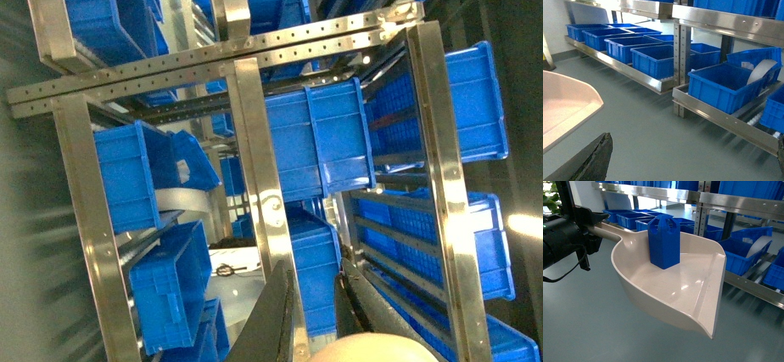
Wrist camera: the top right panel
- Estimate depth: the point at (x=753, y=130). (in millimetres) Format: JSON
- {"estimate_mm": 1061}
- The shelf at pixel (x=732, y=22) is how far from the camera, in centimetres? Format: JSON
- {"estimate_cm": 92}
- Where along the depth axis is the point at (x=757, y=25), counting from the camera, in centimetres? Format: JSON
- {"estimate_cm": 84}
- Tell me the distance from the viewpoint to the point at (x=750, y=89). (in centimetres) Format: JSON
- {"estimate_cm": 124}
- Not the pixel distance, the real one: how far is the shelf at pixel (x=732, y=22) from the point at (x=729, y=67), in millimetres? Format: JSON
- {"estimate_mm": 698}
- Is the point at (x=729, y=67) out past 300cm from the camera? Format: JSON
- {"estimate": false}
